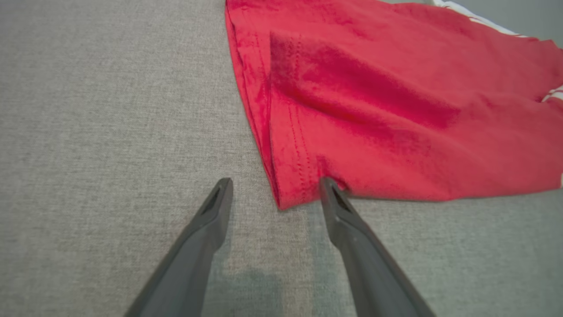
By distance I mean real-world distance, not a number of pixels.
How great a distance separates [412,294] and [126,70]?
0.625ft

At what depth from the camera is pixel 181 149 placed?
4.82 inches

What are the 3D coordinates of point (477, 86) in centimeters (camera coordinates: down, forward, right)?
(-5.8, 18.2, 17.1)

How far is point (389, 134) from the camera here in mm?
136

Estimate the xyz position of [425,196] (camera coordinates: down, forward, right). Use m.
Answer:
(0.026, 0.129, 0.087)

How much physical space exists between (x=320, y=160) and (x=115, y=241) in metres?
0.11

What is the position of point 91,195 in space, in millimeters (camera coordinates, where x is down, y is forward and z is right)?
(21, 105, -95)

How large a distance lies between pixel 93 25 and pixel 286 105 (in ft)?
0.57

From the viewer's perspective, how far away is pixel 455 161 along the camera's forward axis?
0.14 m

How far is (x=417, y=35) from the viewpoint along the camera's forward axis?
20.7 centimetres

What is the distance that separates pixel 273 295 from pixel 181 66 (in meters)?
0.15

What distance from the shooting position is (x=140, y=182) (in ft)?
0.36

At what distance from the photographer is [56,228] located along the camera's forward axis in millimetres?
97

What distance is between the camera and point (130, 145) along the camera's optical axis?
0.393 feet

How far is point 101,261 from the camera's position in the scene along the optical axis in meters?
0.10

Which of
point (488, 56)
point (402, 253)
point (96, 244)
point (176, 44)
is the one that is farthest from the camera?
point (488, 56)

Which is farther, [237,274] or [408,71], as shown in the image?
[408,71]

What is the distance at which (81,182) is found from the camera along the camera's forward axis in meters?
0.11

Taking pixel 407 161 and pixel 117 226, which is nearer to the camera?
pixel 117 226

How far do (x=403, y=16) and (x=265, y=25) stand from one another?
153 millimetres

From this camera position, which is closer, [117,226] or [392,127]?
[117,226]

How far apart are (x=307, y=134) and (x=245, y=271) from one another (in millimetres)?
79

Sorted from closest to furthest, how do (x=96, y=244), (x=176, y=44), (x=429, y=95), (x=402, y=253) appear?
(x=96, y=244)
(x=402, y=253)
(x=429, y=95)
(x=176, y=44)
